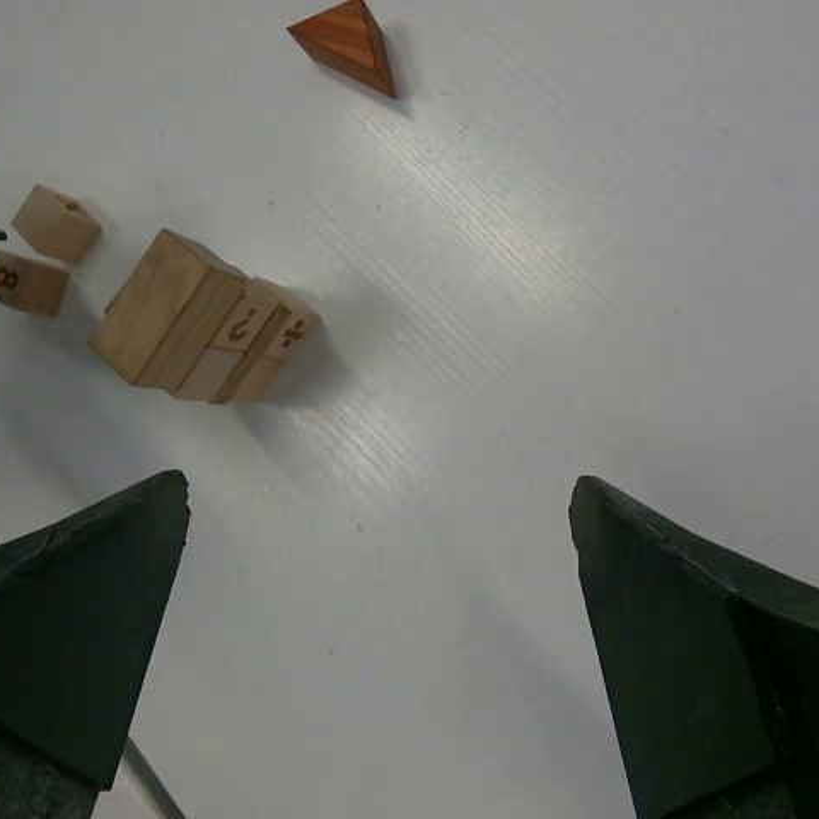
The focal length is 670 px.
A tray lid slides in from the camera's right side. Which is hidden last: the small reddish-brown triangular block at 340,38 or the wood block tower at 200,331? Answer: the wood block tower
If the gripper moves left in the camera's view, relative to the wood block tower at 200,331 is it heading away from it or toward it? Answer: toward it
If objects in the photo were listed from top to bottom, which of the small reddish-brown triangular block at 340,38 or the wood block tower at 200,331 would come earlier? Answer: the small reddish-brown triangular block
